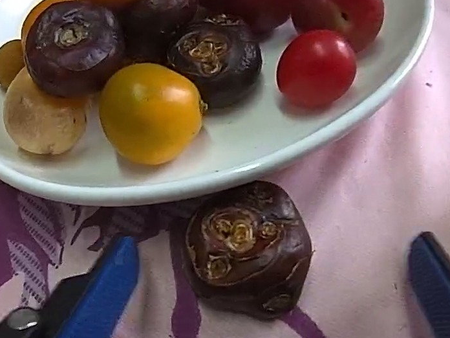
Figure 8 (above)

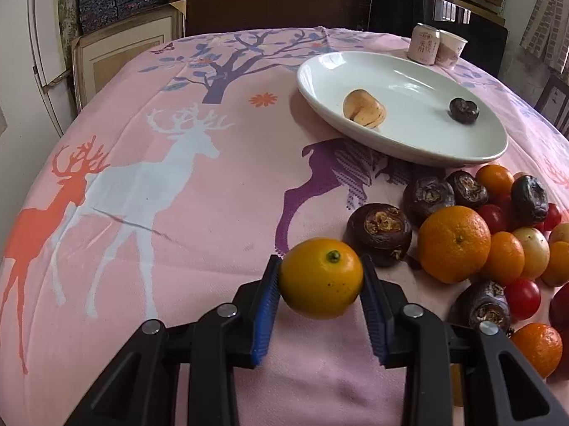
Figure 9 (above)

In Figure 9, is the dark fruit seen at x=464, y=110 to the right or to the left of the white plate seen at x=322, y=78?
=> right
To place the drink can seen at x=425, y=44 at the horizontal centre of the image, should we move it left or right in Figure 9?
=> left
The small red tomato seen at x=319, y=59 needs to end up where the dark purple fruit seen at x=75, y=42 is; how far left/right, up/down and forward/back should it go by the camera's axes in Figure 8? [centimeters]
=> left 9.1cm; up 0.7cm; back 1.2cm
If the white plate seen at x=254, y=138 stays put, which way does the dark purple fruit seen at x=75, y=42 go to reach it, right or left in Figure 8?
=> right
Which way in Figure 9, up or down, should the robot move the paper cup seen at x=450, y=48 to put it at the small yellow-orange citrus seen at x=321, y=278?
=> down
